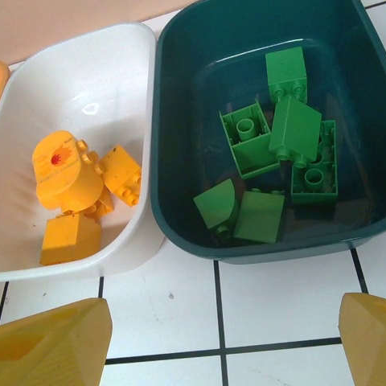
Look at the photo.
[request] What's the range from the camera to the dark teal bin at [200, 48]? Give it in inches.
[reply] About 12.4 inches.
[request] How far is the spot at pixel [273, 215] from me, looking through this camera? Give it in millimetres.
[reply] Close to 225 millimetres.
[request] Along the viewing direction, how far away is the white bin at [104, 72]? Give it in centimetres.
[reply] It's about 35.8 centimetres away.
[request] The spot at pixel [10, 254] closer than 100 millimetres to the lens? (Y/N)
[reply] N
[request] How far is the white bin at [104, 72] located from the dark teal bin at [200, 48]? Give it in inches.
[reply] Approximately 4.5 inches.
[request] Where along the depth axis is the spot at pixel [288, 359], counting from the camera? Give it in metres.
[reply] It's 0.198 metres away.
